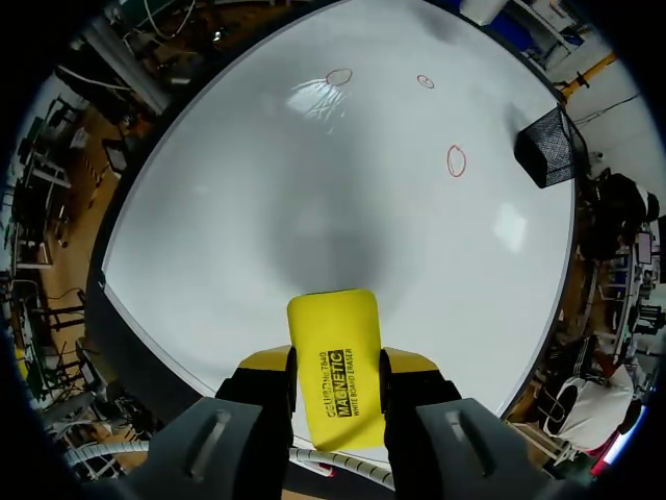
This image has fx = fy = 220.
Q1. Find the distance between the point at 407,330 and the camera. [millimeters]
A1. Approx. 185 millimeters

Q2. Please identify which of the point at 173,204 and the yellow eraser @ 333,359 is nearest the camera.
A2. The yellow eraser @ 333,359

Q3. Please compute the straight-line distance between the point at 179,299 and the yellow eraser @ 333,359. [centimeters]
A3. Approx. 17.2 centimeters

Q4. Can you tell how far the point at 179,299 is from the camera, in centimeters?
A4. Approx. 17.3 centimeters

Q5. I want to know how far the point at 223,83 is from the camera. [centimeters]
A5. Approx. 18.5 centimeters

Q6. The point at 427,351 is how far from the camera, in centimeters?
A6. Approx. 18.6 centimeters

